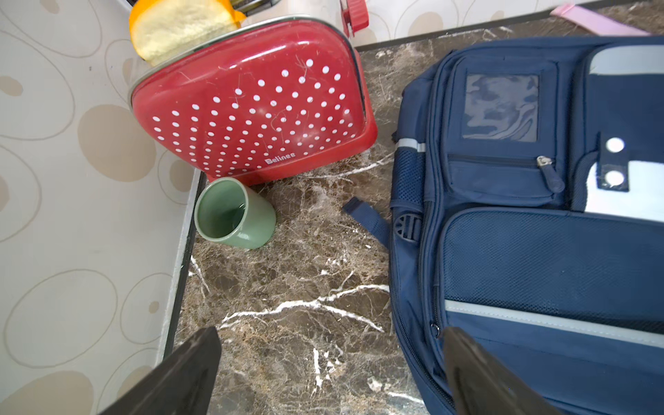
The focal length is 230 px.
Can you tell how far the spot at (512,33) is from the camera? Approximately 35.8 cm.
i need the depth for the spot at (199,369) Around 8.2 cm.
Depth estimate for the spot at (381,401), please. Roughly 26.7 cm from the viewpoint.
Can you tell how far the spot at (317,133) is from the camera? 29.4 cm or so.
